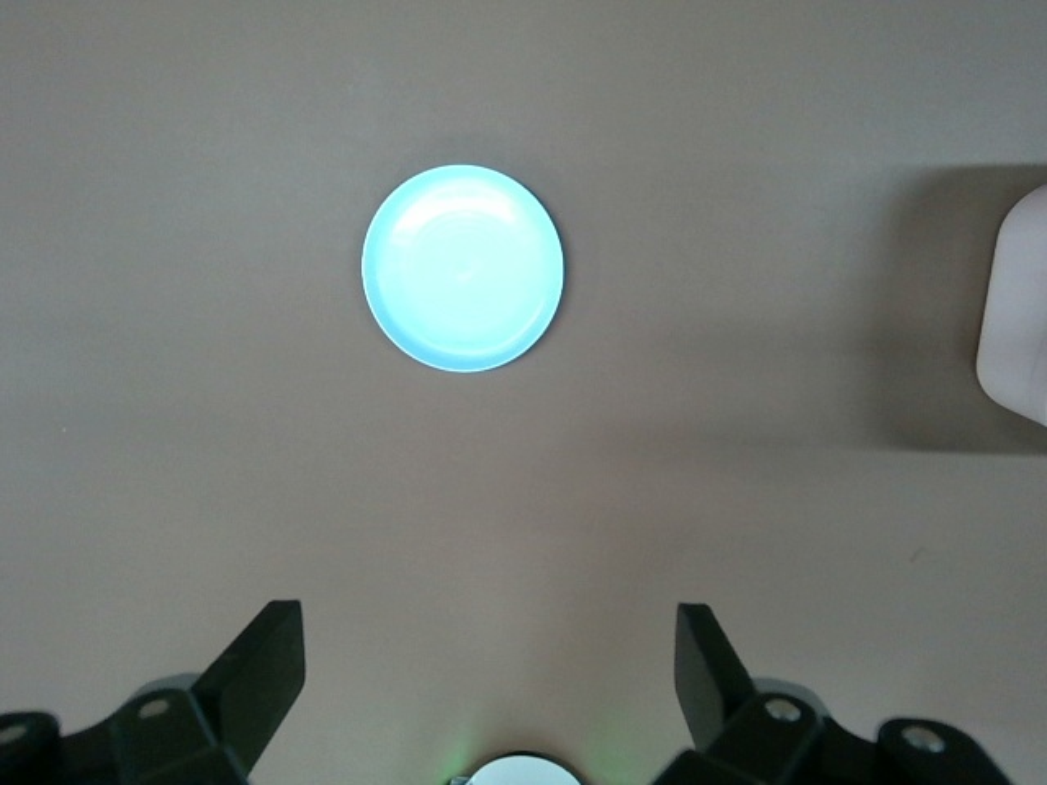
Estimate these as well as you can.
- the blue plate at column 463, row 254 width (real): 185 mm.
